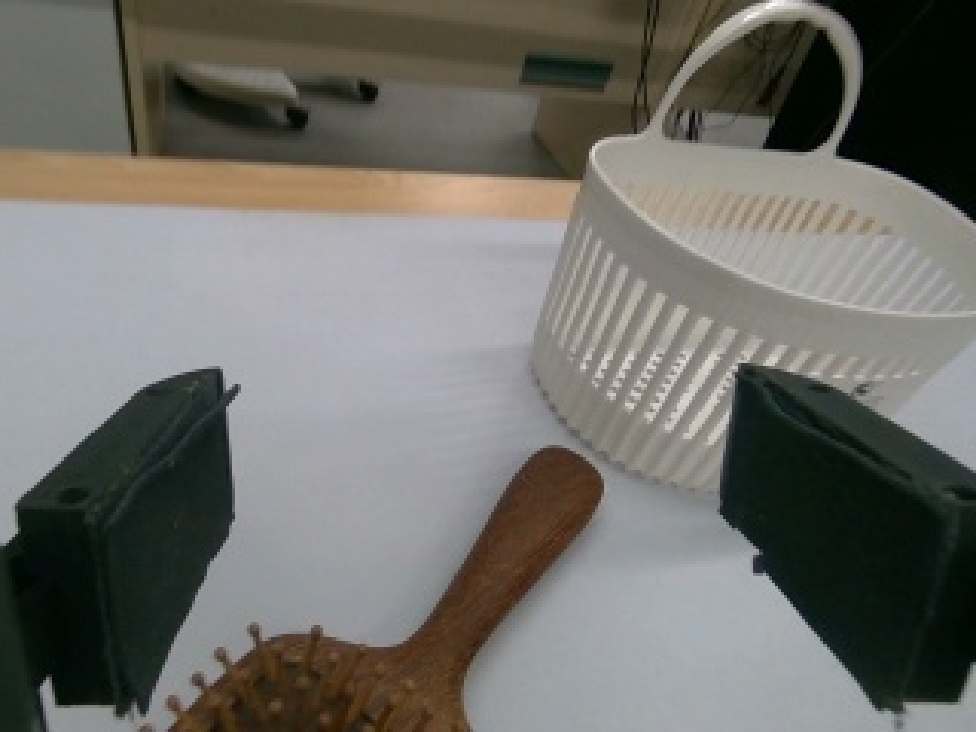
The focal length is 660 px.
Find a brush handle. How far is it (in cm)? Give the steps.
Pixel: (544, 507)
Edge pixels: (471, 550), (527, 588)
Size in pixels = √((527 - 471)² + (588 - 550)²) = 68 px
True size ≈ 2.1 cm
Distance = focal length × true size / size in pixels = 660 × 2.1 / 68 = 20.4 cm
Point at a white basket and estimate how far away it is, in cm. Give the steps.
Pixel: (782, 260)
Edge pixels: (549, 394), (875, 169)
Size in pixels = √((875 - 549)² + (394 - 169)²) = 396 px
True size ≈ 17.4 cm
Distance = focal length × true size / size in pixels = 660 × 17.4 / 396 = 29.0 cm
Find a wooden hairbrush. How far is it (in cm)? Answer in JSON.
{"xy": [312, 681], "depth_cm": 16.2}
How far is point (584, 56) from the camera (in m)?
1.435
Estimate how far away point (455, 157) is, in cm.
188.1
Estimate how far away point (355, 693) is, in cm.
16.2
